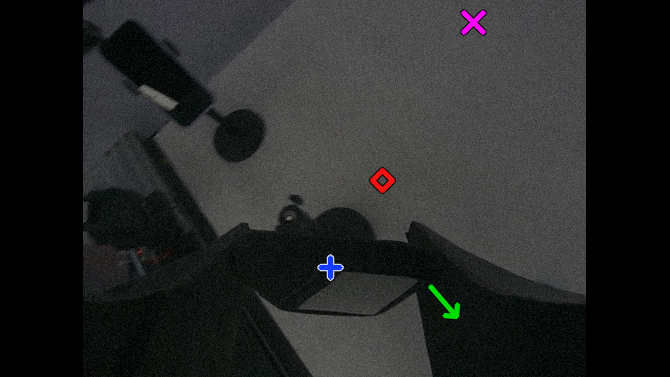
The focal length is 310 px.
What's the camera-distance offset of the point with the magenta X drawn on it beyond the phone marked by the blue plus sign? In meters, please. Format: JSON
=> {"result_m": 0.422}
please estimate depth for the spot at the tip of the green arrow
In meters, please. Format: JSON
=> {"result_m": 0.088}
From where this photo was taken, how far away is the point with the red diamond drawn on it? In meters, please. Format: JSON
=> {"result_m": 0.483}
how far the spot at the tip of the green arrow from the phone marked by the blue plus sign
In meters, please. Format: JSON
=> {"result_m": 0.042}
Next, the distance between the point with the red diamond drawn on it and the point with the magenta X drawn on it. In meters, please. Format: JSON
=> {"result_m": 0.326}
